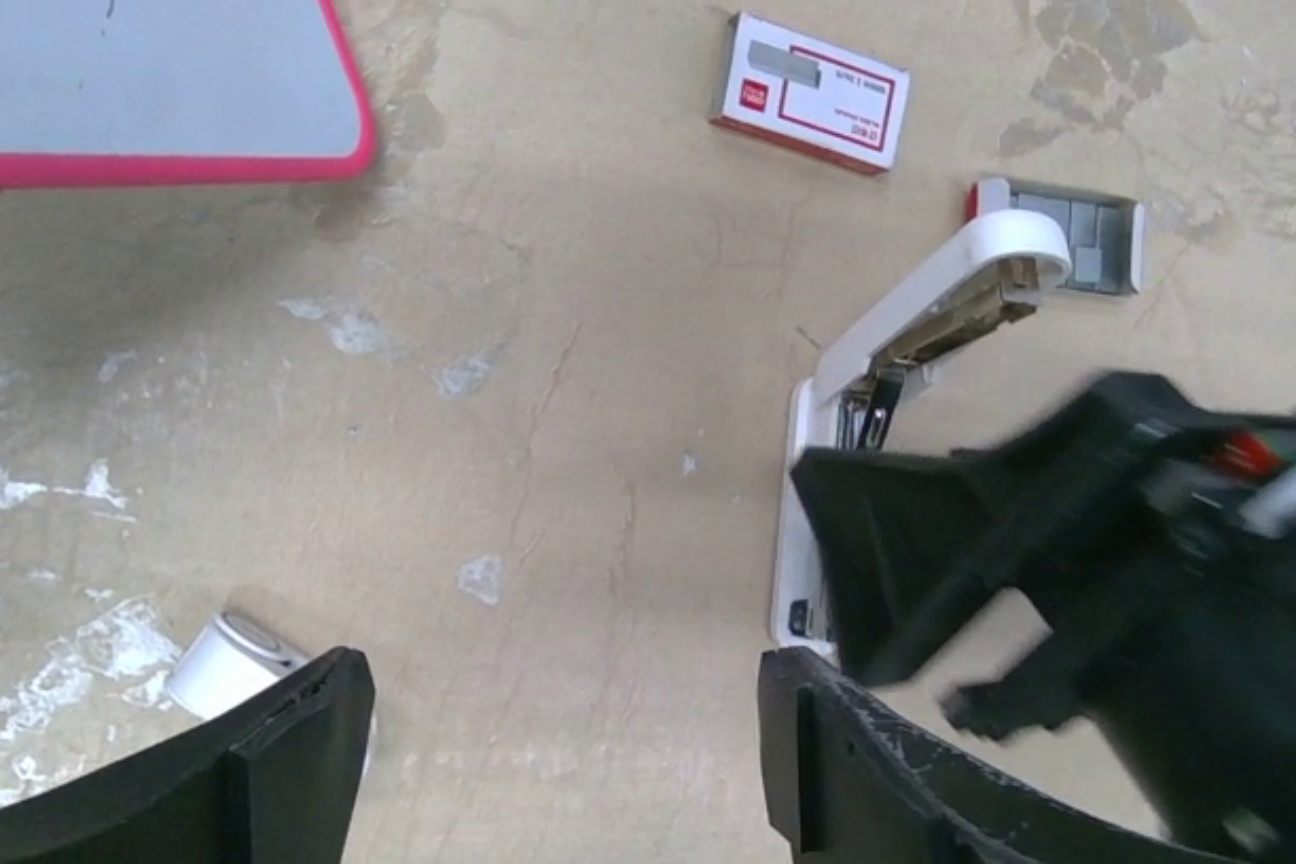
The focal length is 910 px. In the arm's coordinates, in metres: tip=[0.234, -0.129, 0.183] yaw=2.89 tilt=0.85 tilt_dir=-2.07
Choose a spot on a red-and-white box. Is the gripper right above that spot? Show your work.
Red-and-white box: pixel (812, 98)
Where the gripper would land: (460, 578)
Error right in the picture ≈ 0.120 m
Error up in the picture ≈ 0.171 m
Picture right, in the arm's axes = (cos(yaw), sin(yaw)) = (cos(2.89), sin(2.89)) = (-0.969, 0.249)
Picture up, in the arm's axes = (-sin(yaw), cos(yaw)) = (-0.249, -0.969)
Move = error right * picture right + error up * picture up = 0.120 * (-0.969, 0.249) + 0.171 * (-0.249, -0.969) = (-0.159, -0.136) m
Goal = tip + move = (0.234, -0.129) + (-0.159, -0.136) = (0.075, -0.265) m
Length of the move = sqrt((-0.159)^2 + (-0.136)^2) = 0.209 m
Lined up (within 0.02 m)? 0.209 >= 0.02, so no
